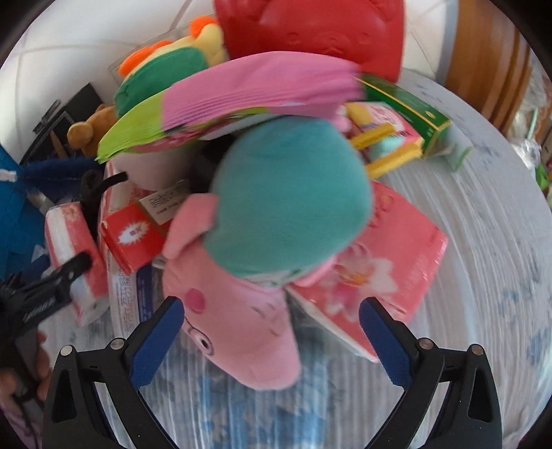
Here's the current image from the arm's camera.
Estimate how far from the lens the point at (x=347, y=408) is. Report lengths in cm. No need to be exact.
Looks like 12 cm.
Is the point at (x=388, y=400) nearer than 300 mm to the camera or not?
yes
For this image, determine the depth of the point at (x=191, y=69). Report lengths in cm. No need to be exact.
14 cm from the camera.
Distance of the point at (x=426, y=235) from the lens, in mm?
Looks like 123 mm.
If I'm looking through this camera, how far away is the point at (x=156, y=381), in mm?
The camera is 147 mm from the point at (x=156, y=381).
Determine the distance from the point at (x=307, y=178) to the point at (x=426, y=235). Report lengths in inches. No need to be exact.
About 4 in, straight-line.
